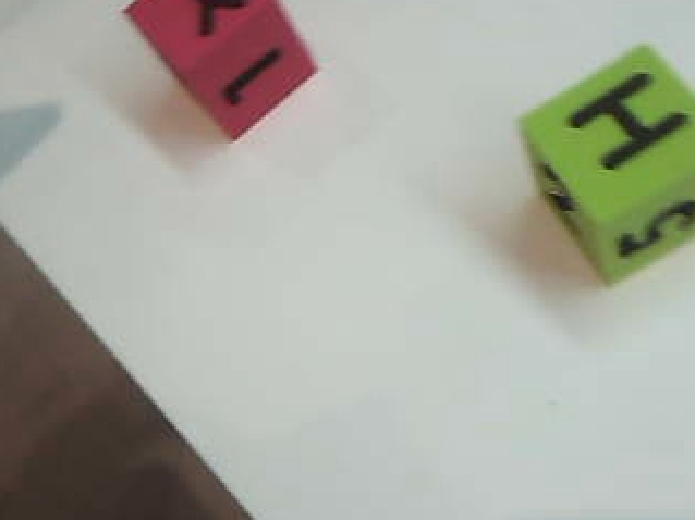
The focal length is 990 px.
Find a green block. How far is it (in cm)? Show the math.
Position in the image: (632, 157)
Edges: (586, 78), (684, 240)
Span in pixels = sqrt((684 - 586)**2 + (240 - 78)**2) = 189 px
Physical span ~ 6.6 cm
Distance = focal length * physical span / span in pixels = 990 * 6.6 / 189 = 34.6 cm
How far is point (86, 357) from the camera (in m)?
1.331
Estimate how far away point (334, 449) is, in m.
0.364
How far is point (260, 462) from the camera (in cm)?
37.1
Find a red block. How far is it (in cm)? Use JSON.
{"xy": [212, 18], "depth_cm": 40.2}
